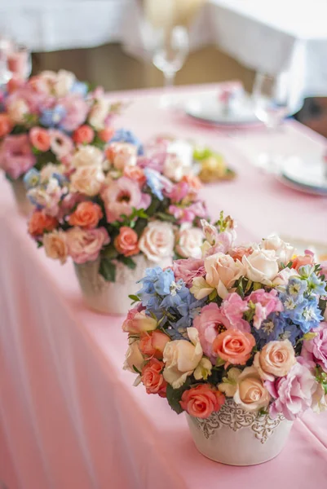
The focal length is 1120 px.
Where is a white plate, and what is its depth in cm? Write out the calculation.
Position in the image: (217, 112)
Endpoints: (185, 105), (257, 117)
Apparent span = sqrt((257 - 185)^2 + (117 - 105)^2) = 73 px
Actual span ≈ 19.2 cm
Depth = focal length * actual span / apparent span = 1120 * 19.2 / 73 = 294.6 cm
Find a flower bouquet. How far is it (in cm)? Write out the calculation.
Position in the image: (112, 218)
Endpoints: (28, 194), (201, 244)
Apparent span = sqrt((201 - 28)^2 + (244 - 194)^2) = 180 px
Actual span ≈ 28.6 cm
Depth = focal length * actual span / apparent span = 1120 * 28.6 / 180 = 178.0 cm
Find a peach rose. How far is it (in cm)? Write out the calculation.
Position in the image: (182, 359)
Endpoints: (170, 384), (196, 329)
Apparent span = sqrt((196 - 170)^2 + (384 - 329)^2) = 61 px
Actual span ≈ 7.5 cm
Depth = focal length * actual span / apparent span = 1120 * 7.5 / 61 = 137.7 cm
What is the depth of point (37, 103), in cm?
222.5
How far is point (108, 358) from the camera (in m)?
1.743
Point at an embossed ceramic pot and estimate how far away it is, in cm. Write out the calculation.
Position in the image: (239, 435)
Endpoints: (191, 433), (286, 438)
Apparent span = sqrt((286 - 191)^2 + (438 - 433)^2) = 95 px
Actual span ≈ 12.5 cm
Depth = focal length * actual span / apparent span = 1120 * 12.5 / 95 = 147.4 cm
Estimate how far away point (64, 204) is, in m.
1.795
